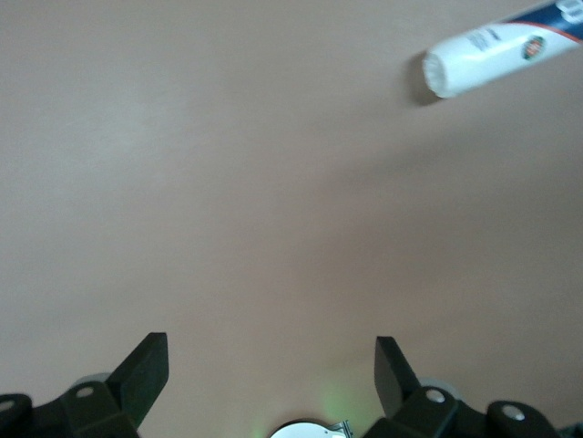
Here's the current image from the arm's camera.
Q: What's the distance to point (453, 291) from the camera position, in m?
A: 0.64 meters
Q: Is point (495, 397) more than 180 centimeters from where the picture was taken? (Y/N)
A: N
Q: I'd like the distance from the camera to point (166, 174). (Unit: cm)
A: 54 centimeters
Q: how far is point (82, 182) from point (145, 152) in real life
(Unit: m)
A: 0.11 meters
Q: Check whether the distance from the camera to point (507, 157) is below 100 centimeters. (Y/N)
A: Y
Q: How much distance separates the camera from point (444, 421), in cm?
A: 9 centimeters
